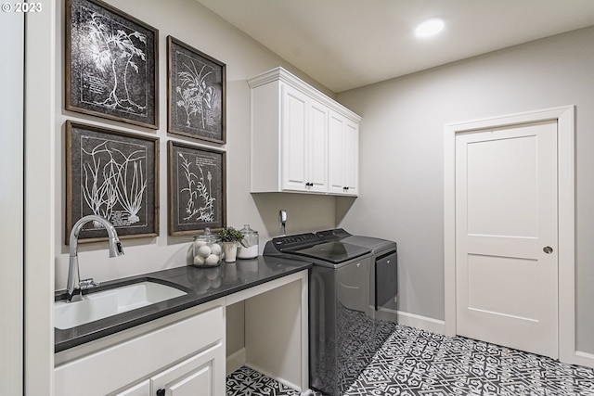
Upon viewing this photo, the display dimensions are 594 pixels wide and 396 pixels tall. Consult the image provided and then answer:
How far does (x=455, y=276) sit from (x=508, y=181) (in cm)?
98

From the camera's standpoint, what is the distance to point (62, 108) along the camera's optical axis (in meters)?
1.44

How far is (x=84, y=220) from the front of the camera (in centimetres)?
129

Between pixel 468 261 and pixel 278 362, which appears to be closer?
pixel 278 362

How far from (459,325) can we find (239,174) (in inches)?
96.0

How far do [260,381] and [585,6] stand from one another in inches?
135

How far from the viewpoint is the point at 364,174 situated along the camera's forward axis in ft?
11.3

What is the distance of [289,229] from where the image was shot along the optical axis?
2920 millimetres

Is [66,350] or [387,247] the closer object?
[66,350]

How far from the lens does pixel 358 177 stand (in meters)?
3.48

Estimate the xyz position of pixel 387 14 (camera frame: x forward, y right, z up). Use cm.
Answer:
(220, 64, 131)

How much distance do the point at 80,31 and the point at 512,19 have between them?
2.78 m

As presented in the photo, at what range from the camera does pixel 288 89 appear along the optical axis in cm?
235

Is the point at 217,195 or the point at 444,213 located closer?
the point at 217,195

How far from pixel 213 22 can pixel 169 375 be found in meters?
2.19

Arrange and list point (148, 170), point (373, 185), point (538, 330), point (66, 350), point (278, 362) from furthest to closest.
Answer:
point (373, 185)
point (538, 330)
point (278, 362)
point (148, 170)
point (66, 350)

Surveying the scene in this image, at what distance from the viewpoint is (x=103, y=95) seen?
5.19 feet

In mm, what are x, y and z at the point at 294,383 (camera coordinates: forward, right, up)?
(2064, -16, -1242)

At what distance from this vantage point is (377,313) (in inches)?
102

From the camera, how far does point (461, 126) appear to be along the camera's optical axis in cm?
285

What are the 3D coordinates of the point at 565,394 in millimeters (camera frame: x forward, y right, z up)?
(2010, 1750, -1281)

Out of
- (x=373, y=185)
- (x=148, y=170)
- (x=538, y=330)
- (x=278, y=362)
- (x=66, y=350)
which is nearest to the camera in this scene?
(x=66, y=350)

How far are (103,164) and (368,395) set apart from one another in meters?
2.10
